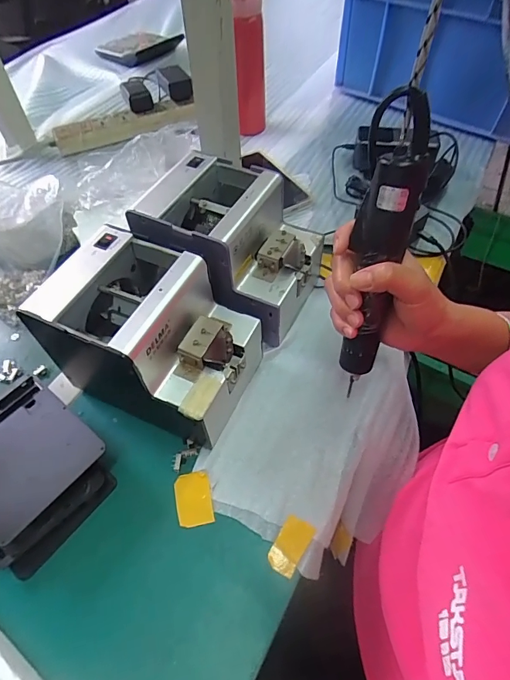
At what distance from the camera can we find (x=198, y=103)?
49.4cm

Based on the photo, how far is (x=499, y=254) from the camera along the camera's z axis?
99.0 centimetres

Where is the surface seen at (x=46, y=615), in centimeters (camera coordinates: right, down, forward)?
(-17.2, 22.7, 34.2)

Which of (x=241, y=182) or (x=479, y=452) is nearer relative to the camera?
(x=479, y=452)

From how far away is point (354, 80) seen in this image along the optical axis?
0.79m

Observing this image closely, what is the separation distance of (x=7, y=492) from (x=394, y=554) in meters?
0.36

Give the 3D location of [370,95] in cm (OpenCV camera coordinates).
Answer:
(22.3, -46.9, 79.7)

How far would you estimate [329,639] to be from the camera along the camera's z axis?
1.636 ft

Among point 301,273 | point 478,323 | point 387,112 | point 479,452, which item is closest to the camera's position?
point 479,452

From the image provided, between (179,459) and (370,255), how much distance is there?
267 mm

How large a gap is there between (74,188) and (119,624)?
1.670ft

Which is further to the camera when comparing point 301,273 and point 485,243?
point 485,243

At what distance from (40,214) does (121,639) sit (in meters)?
0.50

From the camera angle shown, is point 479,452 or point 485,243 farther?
point 485,243

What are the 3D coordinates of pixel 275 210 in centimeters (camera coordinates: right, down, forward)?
(2.3, -14.8, 47.1)

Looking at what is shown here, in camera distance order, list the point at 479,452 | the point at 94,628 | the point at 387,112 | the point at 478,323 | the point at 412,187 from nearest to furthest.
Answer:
the point at 479,452 → the point at 412,187 → the point at 94,628 → the point at 478,323 → the point at 387,112

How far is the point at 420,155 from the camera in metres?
0.30

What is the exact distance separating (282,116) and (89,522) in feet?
2.48

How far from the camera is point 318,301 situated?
20.28 inches

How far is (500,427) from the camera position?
0.26 m

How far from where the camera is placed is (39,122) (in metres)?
0.81

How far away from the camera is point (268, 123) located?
802 mm

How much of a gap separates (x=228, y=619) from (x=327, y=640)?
8.88 inches
